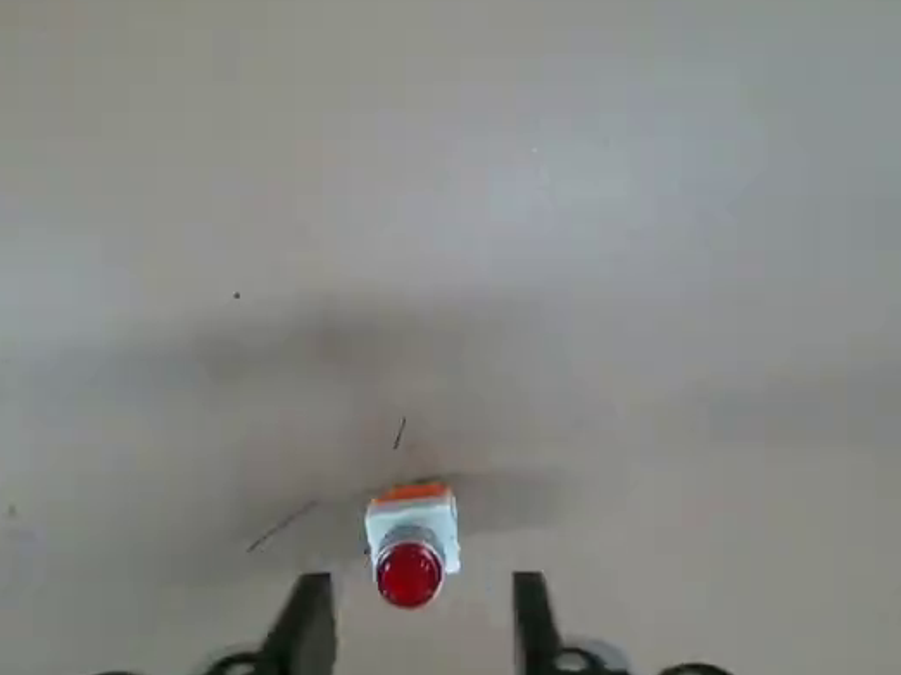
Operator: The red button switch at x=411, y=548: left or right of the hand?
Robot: left
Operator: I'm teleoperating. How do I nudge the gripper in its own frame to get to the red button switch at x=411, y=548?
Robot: 12 mm to the left / 28 mm down / 98 mm forward.
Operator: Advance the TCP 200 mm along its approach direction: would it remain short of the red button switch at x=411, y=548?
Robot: No.
